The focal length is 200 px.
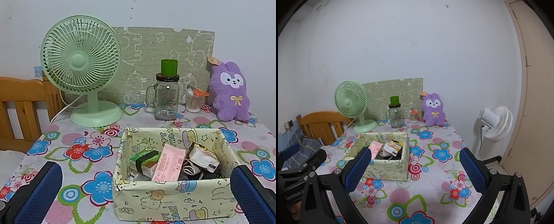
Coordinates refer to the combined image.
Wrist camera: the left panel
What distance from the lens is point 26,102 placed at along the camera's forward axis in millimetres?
736

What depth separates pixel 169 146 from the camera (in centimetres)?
34.7

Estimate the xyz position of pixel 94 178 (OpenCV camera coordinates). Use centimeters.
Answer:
(-9.1, 13.9, 40.0)

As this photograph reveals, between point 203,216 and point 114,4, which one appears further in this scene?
point 114,4

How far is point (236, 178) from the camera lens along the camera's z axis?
9.9 centimetres

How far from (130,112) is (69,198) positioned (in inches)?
15.66

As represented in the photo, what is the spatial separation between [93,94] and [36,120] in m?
0.336

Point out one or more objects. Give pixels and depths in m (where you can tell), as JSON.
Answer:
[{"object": "purple plush rabbit", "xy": [231, 90], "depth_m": 0.621}, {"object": "fabric box", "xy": [173, 200], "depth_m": 0.270}, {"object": "green patterned board", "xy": [155, 62]}, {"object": "green-wrapped pack", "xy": [145, 158], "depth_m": 0.356}, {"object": "pink packet", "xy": [169, 161], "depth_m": 0.323}, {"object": "glass jar", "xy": [166, 98]}]

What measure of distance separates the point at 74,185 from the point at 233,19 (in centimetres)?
73.0

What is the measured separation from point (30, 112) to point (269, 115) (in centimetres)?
104.3

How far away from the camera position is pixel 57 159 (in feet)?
1.470

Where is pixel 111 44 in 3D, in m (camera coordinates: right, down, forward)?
(-0.067, -0.168, 0.483)

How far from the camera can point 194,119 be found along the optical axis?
0.644m

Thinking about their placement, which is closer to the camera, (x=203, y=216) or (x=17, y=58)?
(x=203, y=216)

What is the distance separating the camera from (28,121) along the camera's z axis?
0.772 m

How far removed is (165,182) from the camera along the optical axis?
0.258 metres

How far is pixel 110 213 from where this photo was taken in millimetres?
318

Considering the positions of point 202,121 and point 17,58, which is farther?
point 17,58
